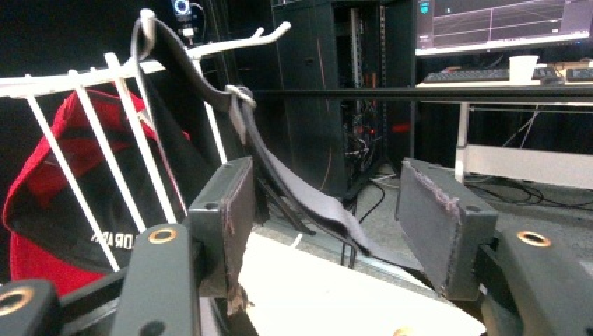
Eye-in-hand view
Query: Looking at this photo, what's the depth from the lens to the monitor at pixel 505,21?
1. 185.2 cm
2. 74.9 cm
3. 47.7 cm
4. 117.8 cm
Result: 4
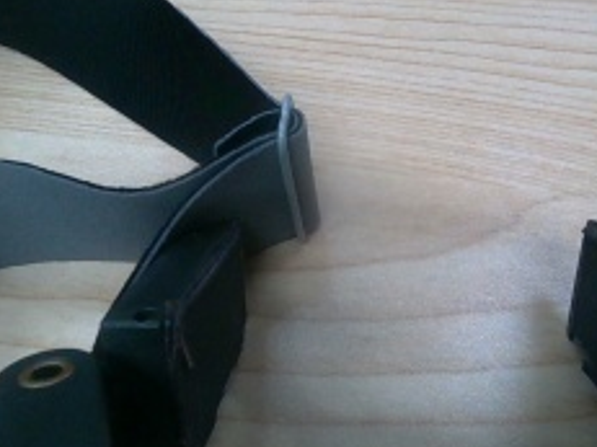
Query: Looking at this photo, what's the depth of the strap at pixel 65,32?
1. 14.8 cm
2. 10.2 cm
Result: 1
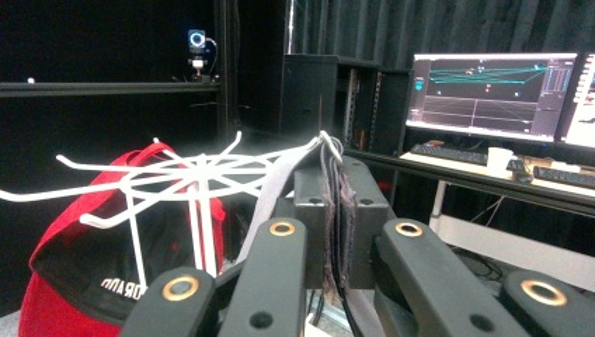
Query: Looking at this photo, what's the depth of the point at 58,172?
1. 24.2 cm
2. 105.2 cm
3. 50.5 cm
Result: 2
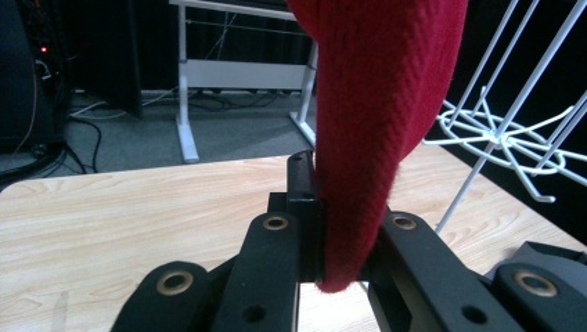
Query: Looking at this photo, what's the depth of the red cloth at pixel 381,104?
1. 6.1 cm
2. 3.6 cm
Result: 1
